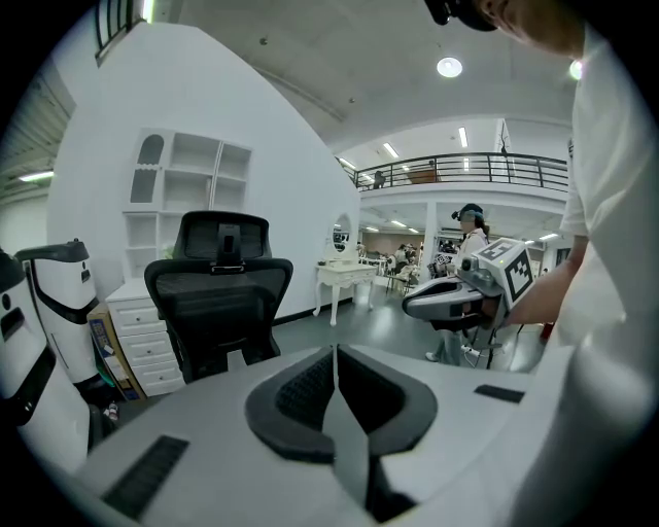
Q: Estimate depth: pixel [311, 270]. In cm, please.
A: 213.7
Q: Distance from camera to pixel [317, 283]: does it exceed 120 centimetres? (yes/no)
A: yes
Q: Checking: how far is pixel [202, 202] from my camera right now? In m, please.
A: 1.016
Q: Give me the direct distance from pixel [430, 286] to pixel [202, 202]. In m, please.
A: 1.559
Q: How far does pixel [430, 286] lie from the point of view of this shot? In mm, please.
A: 213
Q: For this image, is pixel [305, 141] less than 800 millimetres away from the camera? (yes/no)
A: no
